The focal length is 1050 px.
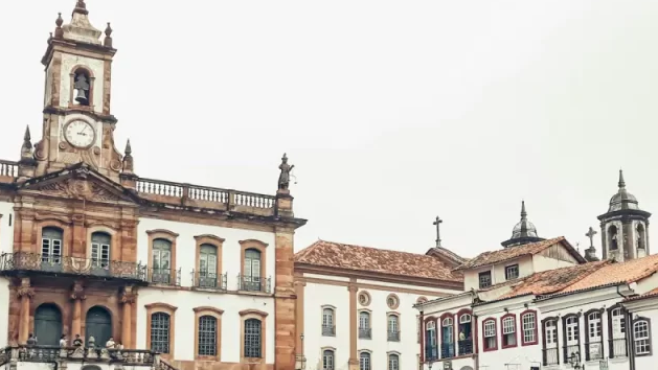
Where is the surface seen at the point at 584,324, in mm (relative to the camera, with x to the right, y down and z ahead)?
(9462, 5180, 38763)

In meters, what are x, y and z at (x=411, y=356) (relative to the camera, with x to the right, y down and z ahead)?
(4.82, 10.05, 60.83)

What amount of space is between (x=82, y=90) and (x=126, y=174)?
4.55m

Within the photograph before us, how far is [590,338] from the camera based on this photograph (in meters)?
38.4

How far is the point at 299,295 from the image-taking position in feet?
187

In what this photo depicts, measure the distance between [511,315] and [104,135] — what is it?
19818 millimetres

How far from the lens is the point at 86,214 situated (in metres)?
45.7

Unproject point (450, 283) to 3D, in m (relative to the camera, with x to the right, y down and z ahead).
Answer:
(7.34, 5.99, 63.25)

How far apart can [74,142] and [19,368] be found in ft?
39.3

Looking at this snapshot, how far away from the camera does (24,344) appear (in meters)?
41.3

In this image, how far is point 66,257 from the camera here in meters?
44.9

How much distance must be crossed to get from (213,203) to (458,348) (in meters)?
13.3

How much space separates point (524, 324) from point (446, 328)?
559cm

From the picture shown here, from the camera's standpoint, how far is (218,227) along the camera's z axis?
4905cm

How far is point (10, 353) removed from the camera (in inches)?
1524

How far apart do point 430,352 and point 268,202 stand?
35.3ft

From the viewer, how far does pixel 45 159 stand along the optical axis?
45.8 m

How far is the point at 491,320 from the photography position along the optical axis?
144 feet
